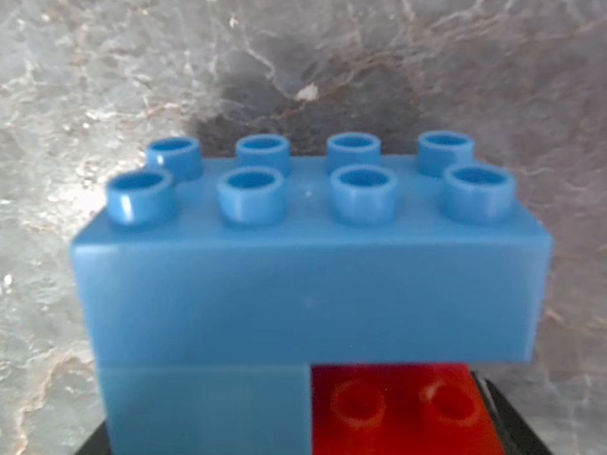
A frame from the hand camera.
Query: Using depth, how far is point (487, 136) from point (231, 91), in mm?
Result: Close to 52mm.
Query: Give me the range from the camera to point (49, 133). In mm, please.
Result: It's about 96mm away.
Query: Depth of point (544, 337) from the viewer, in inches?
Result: Roughly 4.0in from the viewpoint.
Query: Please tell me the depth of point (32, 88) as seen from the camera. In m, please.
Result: Roughly 0.093m.
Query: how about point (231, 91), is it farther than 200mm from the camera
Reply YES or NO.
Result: NO
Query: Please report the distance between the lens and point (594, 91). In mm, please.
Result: About 79mm.
